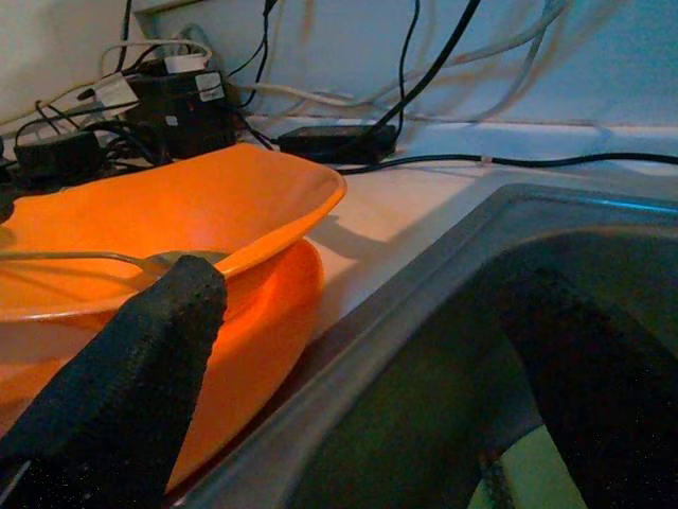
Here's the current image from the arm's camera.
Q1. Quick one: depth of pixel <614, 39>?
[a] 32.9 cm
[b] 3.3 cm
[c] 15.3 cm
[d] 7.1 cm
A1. a

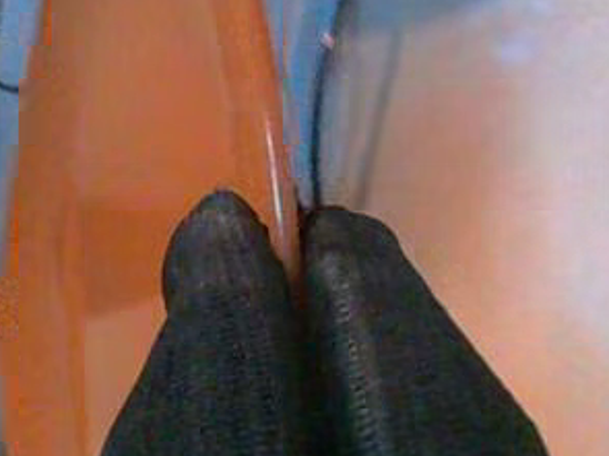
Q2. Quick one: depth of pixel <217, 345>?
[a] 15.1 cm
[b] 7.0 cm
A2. b

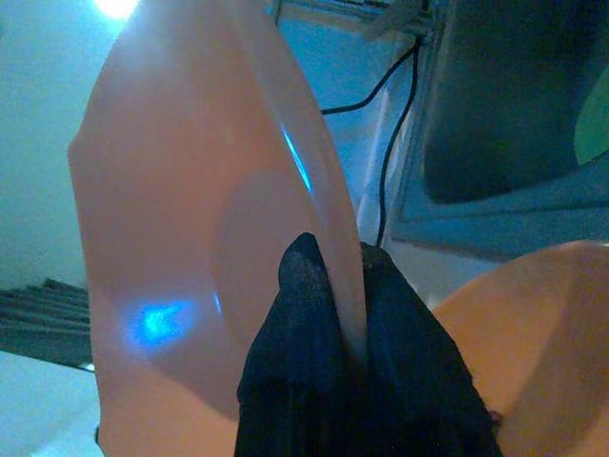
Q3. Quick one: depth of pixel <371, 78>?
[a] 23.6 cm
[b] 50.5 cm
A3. b

